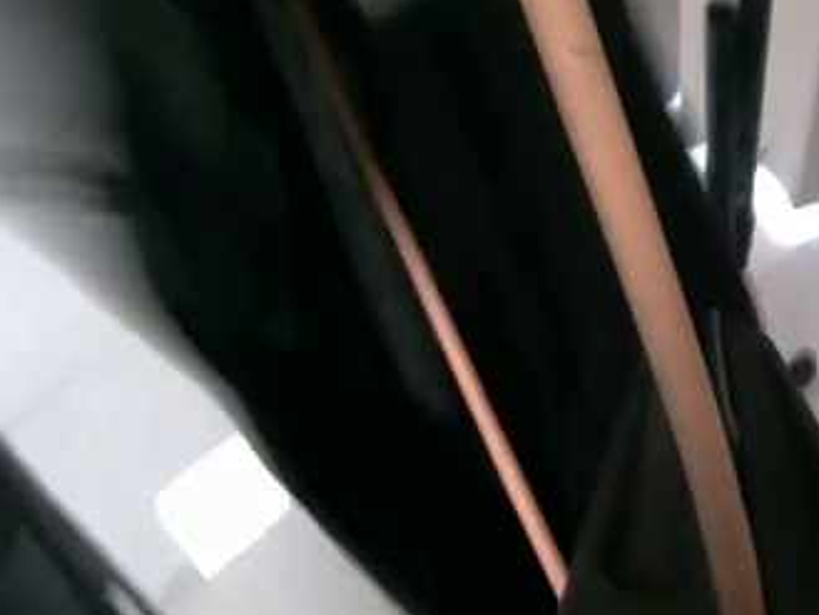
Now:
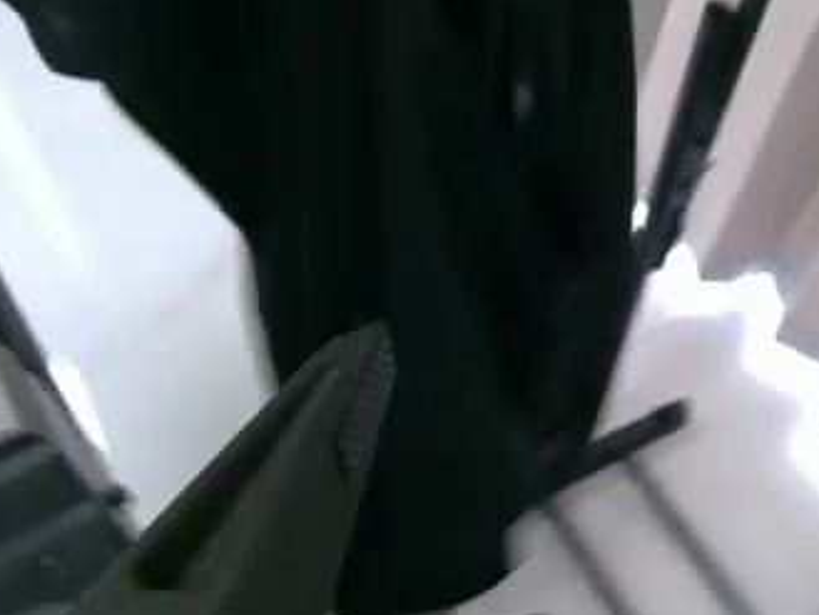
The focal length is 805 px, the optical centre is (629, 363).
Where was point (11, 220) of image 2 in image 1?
[151, 365]
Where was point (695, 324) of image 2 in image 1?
[805, 257]
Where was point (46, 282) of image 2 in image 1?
[199, 414]
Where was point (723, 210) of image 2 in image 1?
[799, 131]
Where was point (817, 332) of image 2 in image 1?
out of view
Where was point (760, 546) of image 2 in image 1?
out of view
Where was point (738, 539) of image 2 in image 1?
out of view
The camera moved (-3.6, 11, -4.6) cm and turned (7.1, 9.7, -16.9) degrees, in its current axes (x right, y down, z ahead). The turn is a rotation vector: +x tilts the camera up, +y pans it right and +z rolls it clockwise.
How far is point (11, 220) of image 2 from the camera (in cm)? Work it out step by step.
In image 1: (151, 365)
Lens distortion: too large to triangulate
Depth by eye ≈ 118.1 cm
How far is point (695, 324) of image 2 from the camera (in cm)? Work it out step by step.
In image 1: (805, 257)
Lens distortion: small
Corrected for the turn = (805, 257) rotated by (-7.1, -9.7, 16.9) degrees = (675, 392)
Shift in y = 392 - 324 = 68 px
Pixels from centre = 392 - 363 = 29 px
Depth = (focal length * move down - pixels from centre * move ahead) / shift = (805 * 11 - 29 * (-4.6)) / 68 = (8855 - (-133.4)) / 68 = 8988.4 / 68 = 132.2 cm
